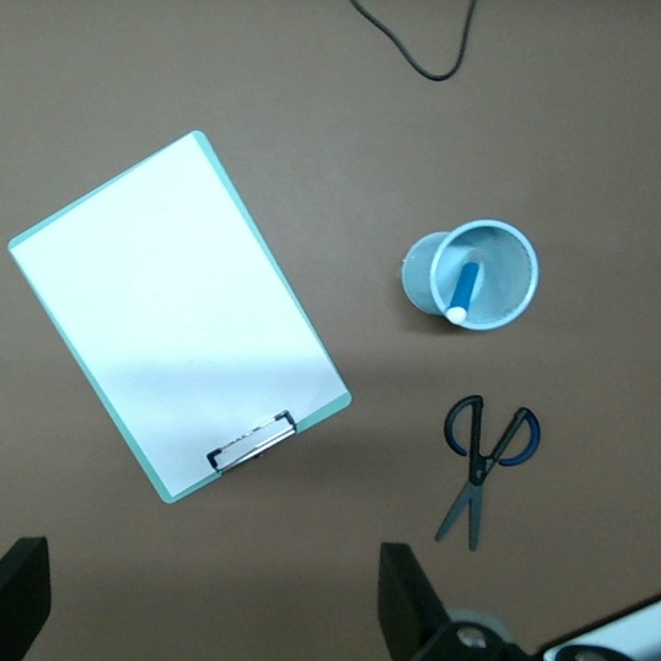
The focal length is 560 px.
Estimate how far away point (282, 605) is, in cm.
59.6
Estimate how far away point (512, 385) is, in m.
0.568
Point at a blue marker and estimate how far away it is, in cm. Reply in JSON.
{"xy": [458, 311], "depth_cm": 44.5}
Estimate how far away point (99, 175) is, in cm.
54.7
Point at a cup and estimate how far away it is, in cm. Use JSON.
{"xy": [474, 275], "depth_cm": 49.9}
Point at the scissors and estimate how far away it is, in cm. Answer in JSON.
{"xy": [480, 464], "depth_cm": 57.2}
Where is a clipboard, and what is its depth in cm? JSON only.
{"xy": [157, 279], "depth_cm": 55.6}
